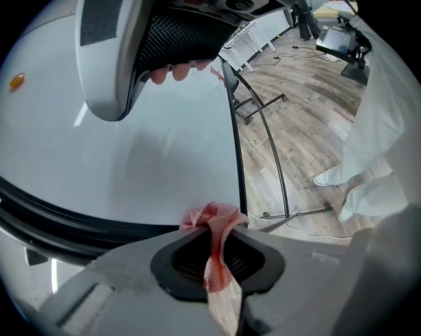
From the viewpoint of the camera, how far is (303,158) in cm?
68.4

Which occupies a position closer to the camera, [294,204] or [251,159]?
[294,204]

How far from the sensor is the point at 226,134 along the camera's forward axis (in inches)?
9.31

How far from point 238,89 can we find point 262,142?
130.1 centimetres

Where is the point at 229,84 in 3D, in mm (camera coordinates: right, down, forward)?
(75, -343, 358)

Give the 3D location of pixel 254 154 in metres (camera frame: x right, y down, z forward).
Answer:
(0.504, -0.156, 1.133)

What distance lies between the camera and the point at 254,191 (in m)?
1.018

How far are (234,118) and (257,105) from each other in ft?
2.606

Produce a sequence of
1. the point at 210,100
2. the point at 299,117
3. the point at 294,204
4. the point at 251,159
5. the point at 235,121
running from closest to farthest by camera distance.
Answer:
the point at 210,100, the point at 235,121, the point at 294,204, the point at 299,117, the point at 251,159

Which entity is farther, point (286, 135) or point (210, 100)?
point (286, 135)

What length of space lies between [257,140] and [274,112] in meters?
0.385

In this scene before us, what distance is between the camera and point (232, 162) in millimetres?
216

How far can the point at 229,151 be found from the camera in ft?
0.729

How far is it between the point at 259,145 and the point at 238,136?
97.9 cm

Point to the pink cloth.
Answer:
[210, 217]

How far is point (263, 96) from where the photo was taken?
1.159 meters

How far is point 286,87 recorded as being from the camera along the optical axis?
884mm

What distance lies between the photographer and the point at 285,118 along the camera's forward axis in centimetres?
88.0
